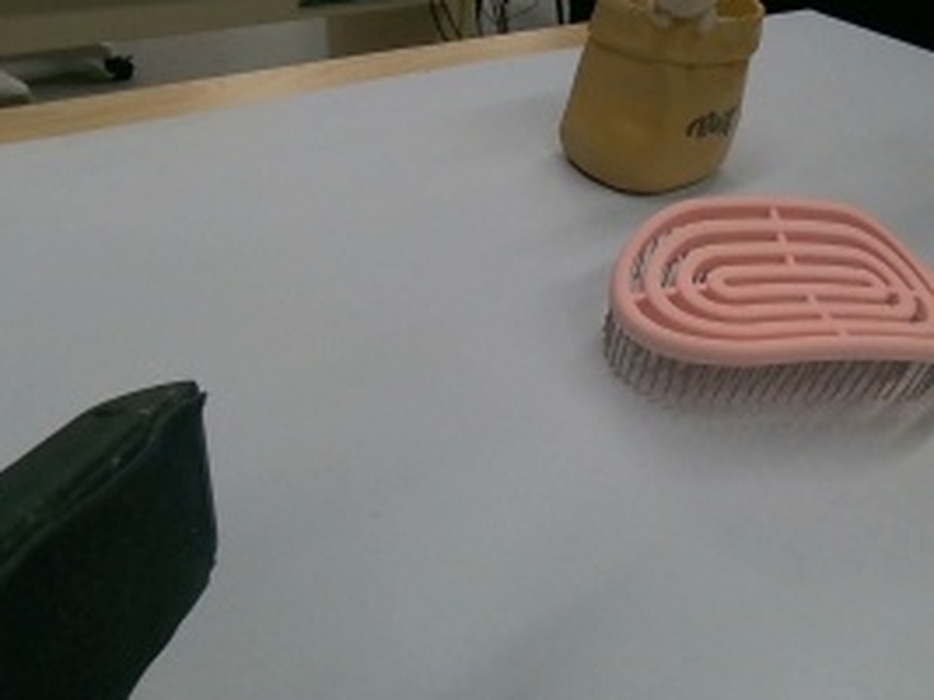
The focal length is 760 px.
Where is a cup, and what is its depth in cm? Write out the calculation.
Pixel: (659, 89)
Edge pixels: (586, 45), (744, 91)
Span in pixels = sqrt((744 - 586)**2 + (91 - 45)**2) = 165 px
Real span ~ 7.4 cm
Distance from the camera = focal length * real span / span in pixels = 760 * 7.4 / 165 = 34.1 cm
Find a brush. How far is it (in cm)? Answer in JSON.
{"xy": [792, 292], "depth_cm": 23.2}
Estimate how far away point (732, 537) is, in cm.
20.1
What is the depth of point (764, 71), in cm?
51.4
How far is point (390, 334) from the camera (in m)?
0.255
